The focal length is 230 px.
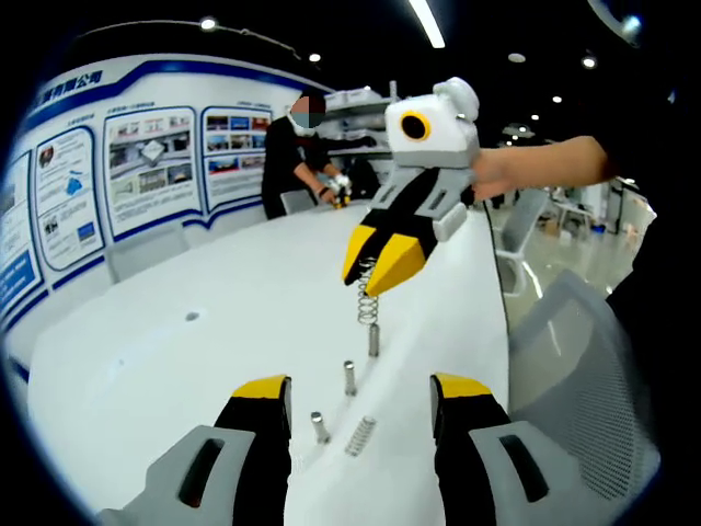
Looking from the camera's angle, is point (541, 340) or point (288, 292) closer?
point (541, 340)

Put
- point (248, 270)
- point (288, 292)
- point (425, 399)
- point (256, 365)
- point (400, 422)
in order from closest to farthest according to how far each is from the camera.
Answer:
point (400, 422), point (425, 399), point (256, 365), point (288, 292), point (248, 270)

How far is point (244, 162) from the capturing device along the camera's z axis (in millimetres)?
2139

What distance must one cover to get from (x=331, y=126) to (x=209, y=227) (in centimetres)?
239.4

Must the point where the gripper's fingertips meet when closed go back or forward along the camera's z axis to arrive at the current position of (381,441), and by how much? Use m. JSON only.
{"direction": "forward", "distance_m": 0.093}

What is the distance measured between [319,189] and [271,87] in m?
1.990

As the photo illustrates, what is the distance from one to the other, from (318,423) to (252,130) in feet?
9.120

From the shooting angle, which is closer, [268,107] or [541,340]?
[541,340]

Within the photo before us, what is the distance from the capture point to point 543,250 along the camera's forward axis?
2.567 metres

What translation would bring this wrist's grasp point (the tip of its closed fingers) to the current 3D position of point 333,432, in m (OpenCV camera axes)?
(-0.030, 0.131, 0.105)

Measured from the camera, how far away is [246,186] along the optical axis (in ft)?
7.379

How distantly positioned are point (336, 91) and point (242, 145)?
7.152 feet

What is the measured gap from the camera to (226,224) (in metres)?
2.138

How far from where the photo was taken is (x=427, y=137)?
0.530ft

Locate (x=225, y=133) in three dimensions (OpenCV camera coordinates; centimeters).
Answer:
(-134.2, -138.5, 179.9)

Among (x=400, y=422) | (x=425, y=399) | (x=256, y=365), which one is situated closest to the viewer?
(x=400, y=422)

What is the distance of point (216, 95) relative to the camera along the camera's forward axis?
1.519 m

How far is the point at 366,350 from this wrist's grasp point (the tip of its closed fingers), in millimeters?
247

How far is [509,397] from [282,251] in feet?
2.527

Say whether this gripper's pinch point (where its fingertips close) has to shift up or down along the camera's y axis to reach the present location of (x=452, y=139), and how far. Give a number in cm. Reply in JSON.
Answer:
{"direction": "up", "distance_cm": 16.0}

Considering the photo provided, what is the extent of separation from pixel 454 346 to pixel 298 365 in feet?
0.820

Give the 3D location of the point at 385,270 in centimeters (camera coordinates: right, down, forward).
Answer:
(1.9, 0.1, 15.3)

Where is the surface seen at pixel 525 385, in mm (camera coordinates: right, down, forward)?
(246, 170, 241)

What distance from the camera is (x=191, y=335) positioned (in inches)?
14.18

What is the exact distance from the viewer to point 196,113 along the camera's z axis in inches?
56.16

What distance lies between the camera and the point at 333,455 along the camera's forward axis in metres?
0.192
